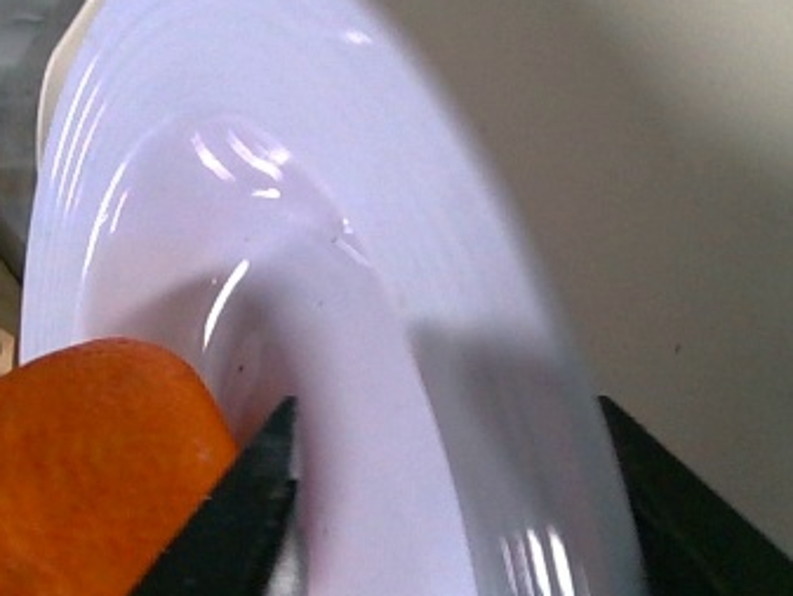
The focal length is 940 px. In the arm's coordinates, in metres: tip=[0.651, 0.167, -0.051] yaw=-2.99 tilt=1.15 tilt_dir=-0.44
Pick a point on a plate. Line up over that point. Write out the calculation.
Plate: pixel (269, 199)
Going straight down, the gripper lands at: (443, 417)
Offset right in the image ≈ -0.081 m
Offset up in the image ≈ 0.026 m
Image right, in the arm's axes = (cos(yaw), sin(yaw)) = (cos(-2.99), sin(-2.99)) = (-0.989, -0.151)
Image up, in the arm's axes = (-sin(yaw), cos(yaw)) = (0.151, -0.989)
Move = offset right * image right + offset up * image up = -0.081 * (-0.989, -0.151) + 0.026 * (0.151, -0.989) = (0.084, -0.013) m
New position = tip + move = (0.651, 0.167) + (0.084, -0.013) = (0.735, 0.154) m
Length of the move = sqrt(0.084^2 + (-0.013)^2) = 0.085 m
Lined up before moving (within 0.02 m)? 0.085 >= 0.02, so no
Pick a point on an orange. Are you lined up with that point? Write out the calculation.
Orange: pixel (34, 498)
Going straight down, the gripper lands at: (443, 417)
Offset right in the image ≈ -0.075 m
Offset up in the image ≈ -0.025 m
Image right, in the arm's axes = (cos(yaw), sin(yaw)) = (cos(-2.99), sin(-2.99)) = (-0.989, -0.151)
Image up, in the arm's axes = (-sin(yaw), cos(yaw)) = (0.151, -0.989)
Move = offset right * image right + offset up * image up = -0.075 * (-0.989, -0.151) + (-0.025) * (0.151, -0.989) = (0.070, 0.036) m
New position = tip + move = (0.651, 0.167) + (0.070, 0.036) = (0.721, 0.203) m
Length of the move = sqrt(0.070^2 + 0.036^2) = 0.079 m
Lined up (within 0.02 m)? 0.079 >= 0.02, so no
